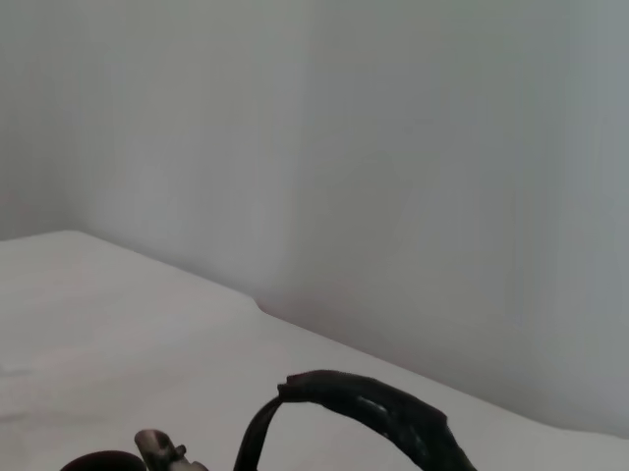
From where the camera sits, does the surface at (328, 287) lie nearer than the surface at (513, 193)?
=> nope
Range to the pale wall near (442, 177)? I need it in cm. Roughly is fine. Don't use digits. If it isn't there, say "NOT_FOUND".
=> fifty-two centimetres
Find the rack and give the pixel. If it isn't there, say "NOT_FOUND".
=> NOT_FOUND
